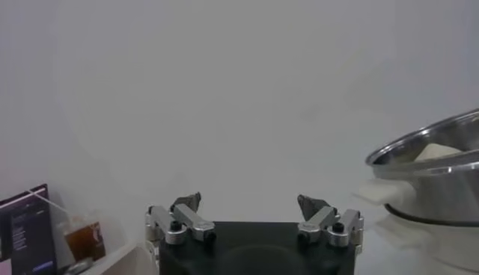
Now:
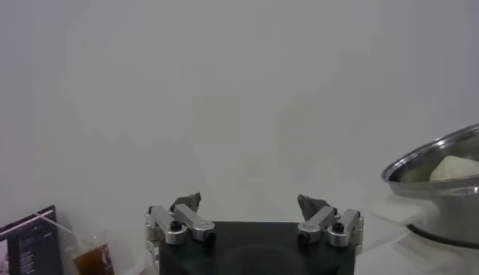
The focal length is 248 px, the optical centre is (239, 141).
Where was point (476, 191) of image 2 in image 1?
[450, 171]
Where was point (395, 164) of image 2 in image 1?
[380, 151]
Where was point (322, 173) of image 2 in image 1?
[311, 160]
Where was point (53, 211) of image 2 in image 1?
[45, 189]
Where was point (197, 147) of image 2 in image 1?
[190, 130]
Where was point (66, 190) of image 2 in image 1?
[58, 169]
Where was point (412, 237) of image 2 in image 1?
[391, 218]
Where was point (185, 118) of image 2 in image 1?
[178, 101]
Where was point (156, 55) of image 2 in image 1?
[151, 37]
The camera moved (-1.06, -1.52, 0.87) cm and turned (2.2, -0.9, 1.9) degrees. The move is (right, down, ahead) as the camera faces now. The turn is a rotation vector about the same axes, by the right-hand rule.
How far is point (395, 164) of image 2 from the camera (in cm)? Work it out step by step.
Match in image 1: (380, 151)
Lens distortion: small
Without the rotation = (380, 151) rotated by (-2.2, 0.9, -1.9) degrees = (386, 156)
Parallax in x = 386 − 395 = -9 px, too small to triangulate
Depth by eye ≈ 42.5 cm
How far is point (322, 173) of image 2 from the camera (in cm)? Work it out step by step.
Match in image 1: (311, 160)
Lens distortion: small
Without the rotation = (311, 160) rotated by (-2.2, 0.9, -1.9) degrees = (316, 167)
Parallax in x = 316 − 322 = -6 px, too small to triangulate
Depth by eye ≈ 64.8 cm
